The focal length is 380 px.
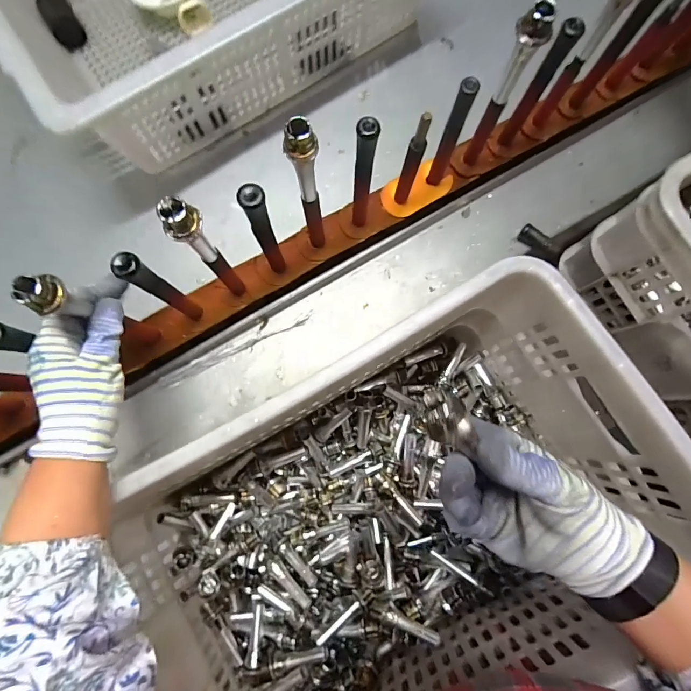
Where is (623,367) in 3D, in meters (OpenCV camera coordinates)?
(0.235, 0.018, 0.323)

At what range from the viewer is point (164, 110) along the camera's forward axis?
416 mm

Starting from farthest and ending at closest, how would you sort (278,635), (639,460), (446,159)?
(278,635), (446,159), (639,460)

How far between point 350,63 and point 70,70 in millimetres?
378

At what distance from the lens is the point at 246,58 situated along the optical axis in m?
0.417

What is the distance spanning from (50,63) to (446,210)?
53.9cm

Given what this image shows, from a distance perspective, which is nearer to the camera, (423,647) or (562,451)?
(423,647)

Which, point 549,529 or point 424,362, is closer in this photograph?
point 549,529

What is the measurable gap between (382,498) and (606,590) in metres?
0.293

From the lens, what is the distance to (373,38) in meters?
0.512

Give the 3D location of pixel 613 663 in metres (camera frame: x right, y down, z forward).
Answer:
(0.209, 0.248, 0.298)

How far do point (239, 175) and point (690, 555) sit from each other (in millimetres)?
637

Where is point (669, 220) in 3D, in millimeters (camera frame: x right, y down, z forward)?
(305, -117, 360)

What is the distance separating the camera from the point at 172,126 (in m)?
0.441

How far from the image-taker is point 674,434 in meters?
0.308

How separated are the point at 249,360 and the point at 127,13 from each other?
544mm

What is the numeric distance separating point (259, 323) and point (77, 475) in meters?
0.228

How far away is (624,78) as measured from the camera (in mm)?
491

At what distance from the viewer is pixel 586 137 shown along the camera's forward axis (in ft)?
1.634

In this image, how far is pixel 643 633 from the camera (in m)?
0.249

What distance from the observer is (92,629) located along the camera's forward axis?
230 millimetres

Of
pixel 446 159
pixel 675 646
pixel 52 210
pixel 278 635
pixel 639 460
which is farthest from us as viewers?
pixel 52 210

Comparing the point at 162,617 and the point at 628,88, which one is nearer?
the point at 162,617
